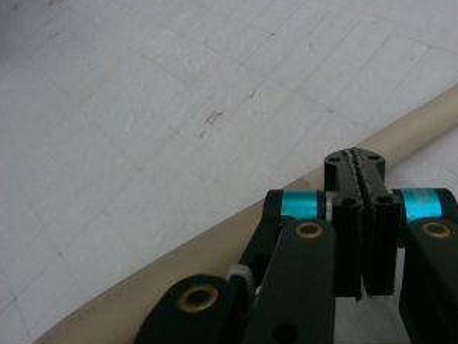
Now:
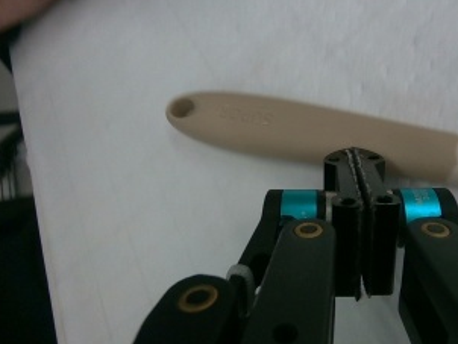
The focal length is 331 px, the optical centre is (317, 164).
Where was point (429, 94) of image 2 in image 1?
[213, 63]
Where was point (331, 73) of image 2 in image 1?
[153, 68]
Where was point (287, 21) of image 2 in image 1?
[125, 46]
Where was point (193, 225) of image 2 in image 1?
[44, 193]
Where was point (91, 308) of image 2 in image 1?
out of view
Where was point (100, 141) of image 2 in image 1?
out of view
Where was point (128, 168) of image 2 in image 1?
out of view
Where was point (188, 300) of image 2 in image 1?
on the gripper
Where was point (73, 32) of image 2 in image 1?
out of view
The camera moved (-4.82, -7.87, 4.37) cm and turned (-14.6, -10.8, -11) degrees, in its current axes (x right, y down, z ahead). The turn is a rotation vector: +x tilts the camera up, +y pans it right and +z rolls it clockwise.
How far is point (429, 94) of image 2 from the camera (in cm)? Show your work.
Match in image 1: (213, 63)
Lens distortion: small
Without the rotation = (213, 63) rotated by (14.6, 10.8, 11) degrees = (301, -48)
Disparity in y = -48 - 94 = -142 px
Pixels from centre = -48 - 164 = -212 px
Depth = (focal length * move down - pixels from centre * move ahead) / disparity = (331 * (-7.87) - (-212) * 4.37) / (-142) = (-2604.97 - (-926.44)) / (-142) = -1678.53 / (-142) = 11.8 cm
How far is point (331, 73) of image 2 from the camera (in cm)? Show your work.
Match in image 1: (153, 68)
Lens distortion: small
Without the rotation = (153, 68) rotated by (14.6, 10.8, 11) degrees = (240, -48)
Disparity in y = -48 - 73 = -121 px
Pixels from centre = -48 - 164 = -212 px
Depth = (focal length * move down - pixels from centre * move ahead) / disparity = (331 * (-7.87) - (-212) * 4.37) / (-121) = (-2604.97 - (-926.44)) / (-121) = -1678.53 / (-121) = 13.9 cm
